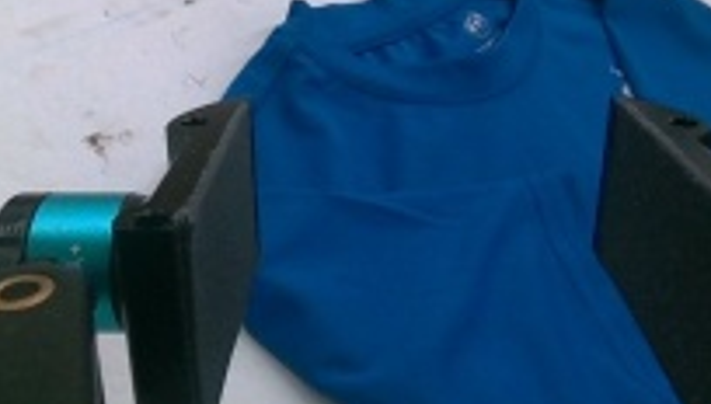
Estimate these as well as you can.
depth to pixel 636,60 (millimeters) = 323
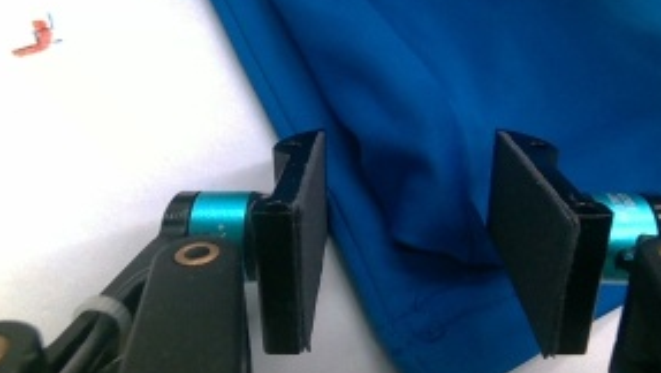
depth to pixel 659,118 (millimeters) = 159
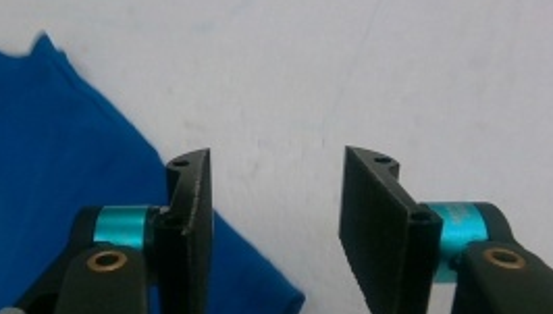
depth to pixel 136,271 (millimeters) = 67
